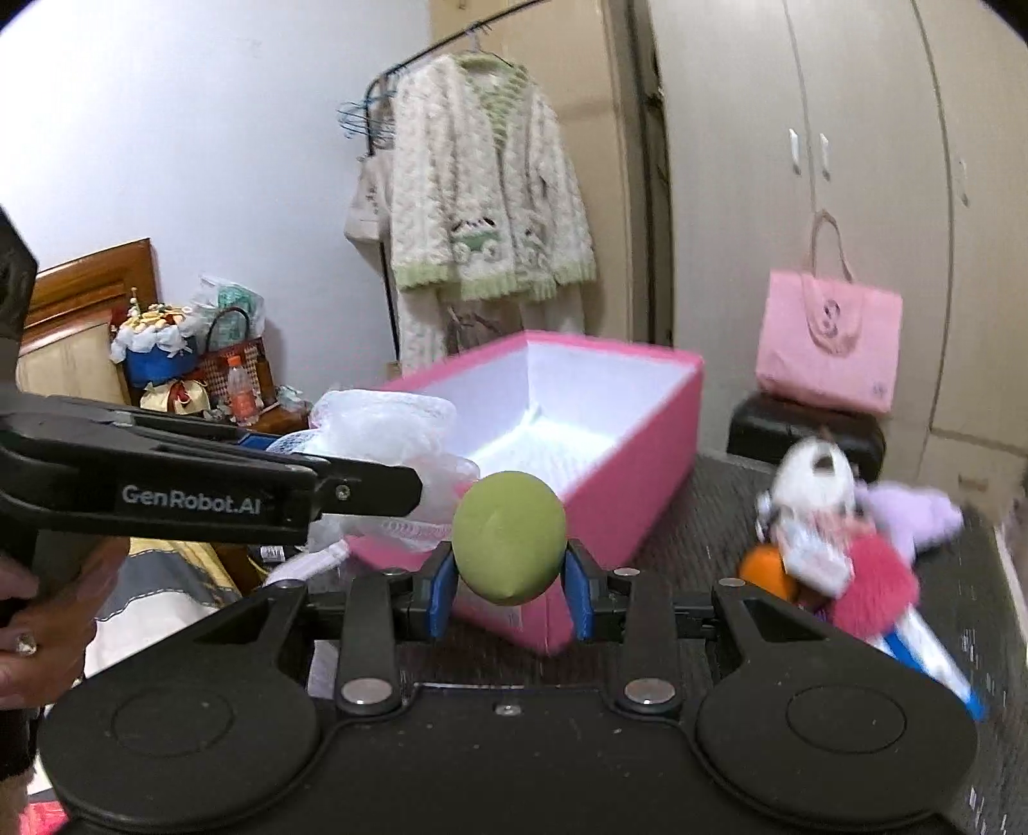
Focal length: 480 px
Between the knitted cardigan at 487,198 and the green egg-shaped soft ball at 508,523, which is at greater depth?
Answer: knitted cardigan
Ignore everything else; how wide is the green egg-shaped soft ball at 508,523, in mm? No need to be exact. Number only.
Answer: 31
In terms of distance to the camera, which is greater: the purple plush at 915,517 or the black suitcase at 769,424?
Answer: black suitcase
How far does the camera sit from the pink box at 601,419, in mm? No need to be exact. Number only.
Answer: 509
